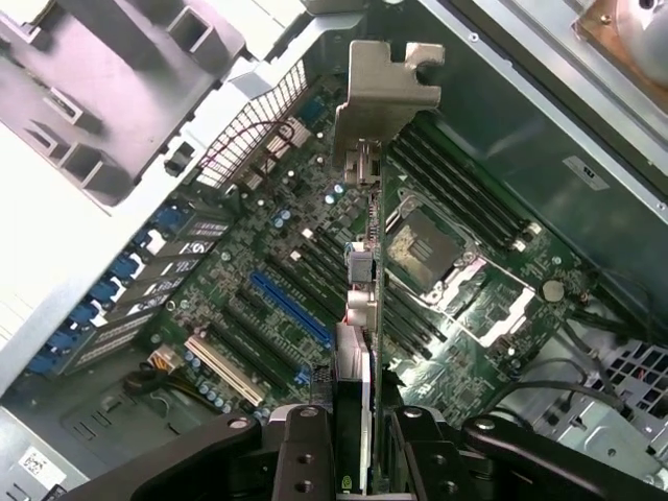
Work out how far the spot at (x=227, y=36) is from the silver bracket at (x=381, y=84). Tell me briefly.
Roughly 33.5 cm.
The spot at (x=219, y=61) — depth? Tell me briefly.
38.1 cm or so.
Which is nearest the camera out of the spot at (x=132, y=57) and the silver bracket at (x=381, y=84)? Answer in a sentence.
It's the silver bracket at (x=381, y=84).
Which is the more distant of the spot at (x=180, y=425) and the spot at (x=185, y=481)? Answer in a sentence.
The spot at (x=180, y=425) is the more distant one.
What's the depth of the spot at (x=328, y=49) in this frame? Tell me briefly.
Estimated at 26.8 cm.
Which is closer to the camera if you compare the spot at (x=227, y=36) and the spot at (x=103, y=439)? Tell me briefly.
The spot at (x=103, y=439), by the look of it.
